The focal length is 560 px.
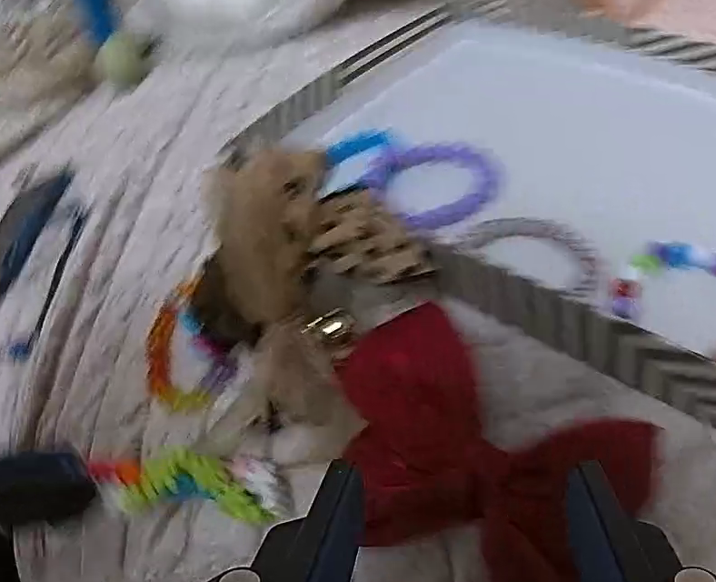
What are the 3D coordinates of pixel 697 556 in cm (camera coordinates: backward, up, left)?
(-13.6, -8.2, -10.3)

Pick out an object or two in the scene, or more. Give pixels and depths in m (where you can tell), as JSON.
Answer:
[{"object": "grey ring", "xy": [541, 248]}, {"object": "striped tray", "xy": [714, 394], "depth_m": 0.150}, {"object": "red bow", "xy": [451, 471], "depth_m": 0.162}, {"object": "white-and-coloured bead bracelet", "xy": [701, 303]}]

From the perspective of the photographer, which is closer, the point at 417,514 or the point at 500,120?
the point at 417,514

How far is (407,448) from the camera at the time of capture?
6.77 inches

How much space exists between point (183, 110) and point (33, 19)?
33.4cm

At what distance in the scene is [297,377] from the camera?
0.193 meters

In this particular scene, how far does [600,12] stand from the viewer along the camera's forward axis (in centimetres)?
41.5

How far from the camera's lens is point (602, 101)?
307 mm

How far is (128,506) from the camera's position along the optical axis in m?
0.208

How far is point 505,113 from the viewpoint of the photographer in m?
0.321

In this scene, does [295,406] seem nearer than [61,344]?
Yes

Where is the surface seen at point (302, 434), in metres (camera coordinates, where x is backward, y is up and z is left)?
(-0.210, -0.054, 0.022)

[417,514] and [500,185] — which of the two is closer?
[417,514]

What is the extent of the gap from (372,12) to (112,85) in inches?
12.02

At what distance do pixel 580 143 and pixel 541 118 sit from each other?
1.38 inches

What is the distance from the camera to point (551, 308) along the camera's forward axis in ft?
0.606

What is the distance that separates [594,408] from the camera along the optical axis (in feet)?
0.601

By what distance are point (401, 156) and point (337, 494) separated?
235 millimetres
